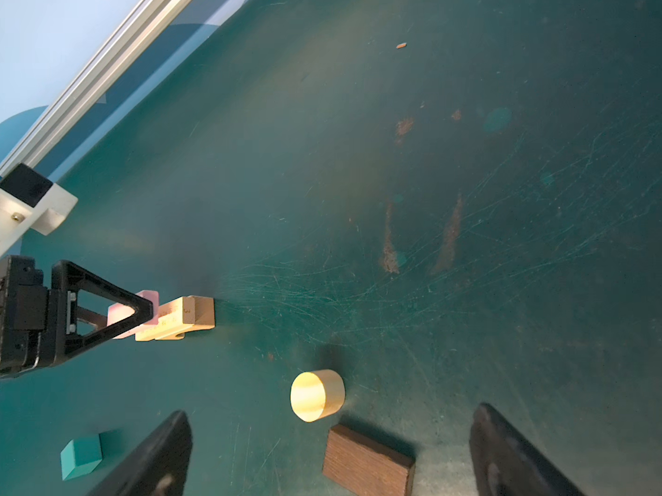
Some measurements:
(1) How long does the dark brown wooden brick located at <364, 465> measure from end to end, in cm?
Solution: Best guess, 5.9 centimetres.
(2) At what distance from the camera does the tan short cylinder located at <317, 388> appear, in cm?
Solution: About 22.3 centimetres.
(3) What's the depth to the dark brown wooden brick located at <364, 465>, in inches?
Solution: 8.3 inches from the camera.
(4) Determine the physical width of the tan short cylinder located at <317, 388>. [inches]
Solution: I'd put it at 1.6 inches.
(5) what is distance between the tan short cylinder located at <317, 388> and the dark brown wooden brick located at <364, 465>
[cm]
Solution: roughly 5.5 centimetres
